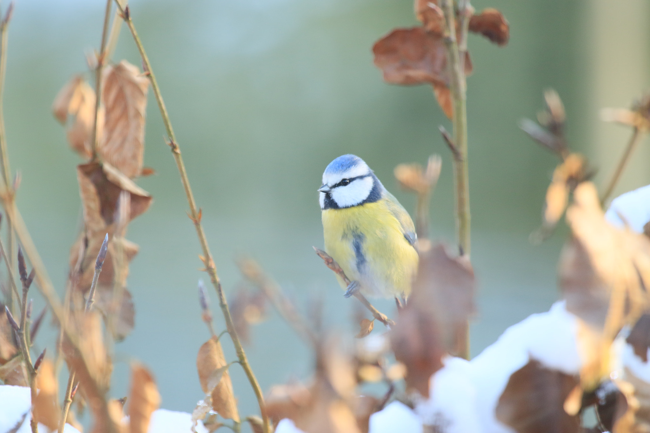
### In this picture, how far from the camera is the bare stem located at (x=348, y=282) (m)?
0.466 meters or so.

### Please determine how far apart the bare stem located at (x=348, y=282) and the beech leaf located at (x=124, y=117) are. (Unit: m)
About 0.147 meters, straight-line.

